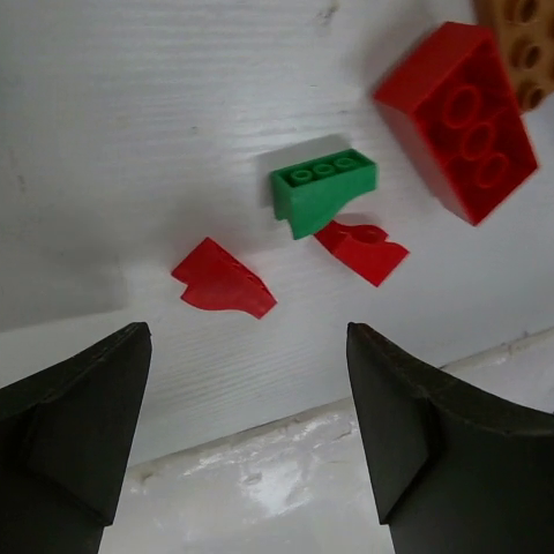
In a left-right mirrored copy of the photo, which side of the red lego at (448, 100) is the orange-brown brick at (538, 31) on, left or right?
left
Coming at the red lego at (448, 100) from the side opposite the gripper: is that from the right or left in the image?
right
